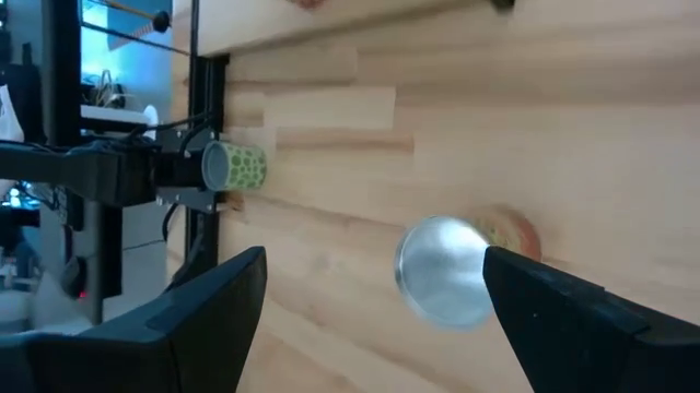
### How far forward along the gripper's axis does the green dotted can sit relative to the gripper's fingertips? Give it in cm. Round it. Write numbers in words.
thirty-three centimetres

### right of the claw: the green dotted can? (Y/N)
N

